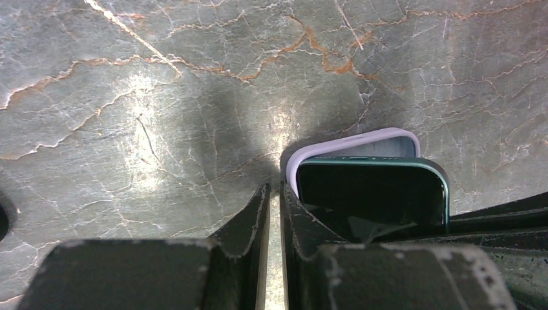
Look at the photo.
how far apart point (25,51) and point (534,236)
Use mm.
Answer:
About 197 mm.
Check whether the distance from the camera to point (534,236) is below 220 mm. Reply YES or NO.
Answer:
YES.
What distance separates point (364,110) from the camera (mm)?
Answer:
About 152 mm.
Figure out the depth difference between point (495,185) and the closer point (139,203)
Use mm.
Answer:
About 57 mm.
